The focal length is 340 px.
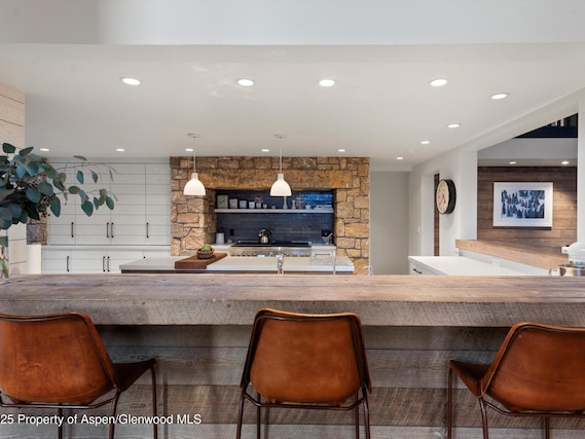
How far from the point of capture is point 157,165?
18.6 ft

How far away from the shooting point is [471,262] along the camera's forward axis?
12.3ft

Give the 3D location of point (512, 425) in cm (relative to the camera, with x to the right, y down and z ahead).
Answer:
(95, 89, 142)

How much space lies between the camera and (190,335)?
150 cm

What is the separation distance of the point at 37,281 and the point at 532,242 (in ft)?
21.4

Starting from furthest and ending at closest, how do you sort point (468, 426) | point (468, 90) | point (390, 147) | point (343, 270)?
point (390, 147)
point (343, 270)
point (468, 90)
point (468, 426)

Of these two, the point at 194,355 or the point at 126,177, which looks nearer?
the point at 194,355

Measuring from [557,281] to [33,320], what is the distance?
213 centimetres

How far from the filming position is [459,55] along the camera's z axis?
160cm

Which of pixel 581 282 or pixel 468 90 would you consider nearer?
pixel 581 282

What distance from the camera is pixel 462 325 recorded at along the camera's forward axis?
47.0 inches

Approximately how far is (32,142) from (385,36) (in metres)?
4.83

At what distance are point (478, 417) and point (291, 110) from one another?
8.44ft

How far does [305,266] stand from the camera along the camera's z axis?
3179mm

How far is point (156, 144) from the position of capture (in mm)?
4595

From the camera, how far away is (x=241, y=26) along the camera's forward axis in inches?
60.9

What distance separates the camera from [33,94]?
8.93ft

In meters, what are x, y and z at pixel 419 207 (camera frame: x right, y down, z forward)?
(2.33, -0.22, 6.07)

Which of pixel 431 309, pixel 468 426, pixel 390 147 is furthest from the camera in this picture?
pixel 390 147

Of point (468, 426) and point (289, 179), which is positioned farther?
point (289, 179)

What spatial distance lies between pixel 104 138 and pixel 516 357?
467 centimetres

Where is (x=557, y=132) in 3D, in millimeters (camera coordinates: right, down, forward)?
(3654, -1201, 4504)

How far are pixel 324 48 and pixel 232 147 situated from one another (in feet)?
10.8
